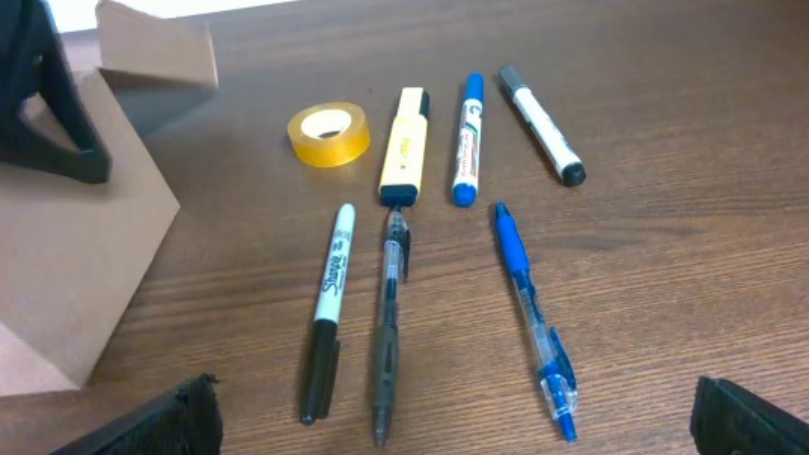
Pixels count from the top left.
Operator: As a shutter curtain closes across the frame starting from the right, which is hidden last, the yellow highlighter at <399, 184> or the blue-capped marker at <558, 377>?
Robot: the yellow highlighter
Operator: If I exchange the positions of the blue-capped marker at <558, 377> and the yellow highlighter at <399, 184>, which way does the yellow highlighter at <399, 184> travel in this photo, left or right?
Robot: right
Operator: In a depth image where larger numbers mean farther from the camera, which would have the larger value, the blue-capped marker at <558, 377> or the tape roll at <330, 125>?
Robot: the tape roll
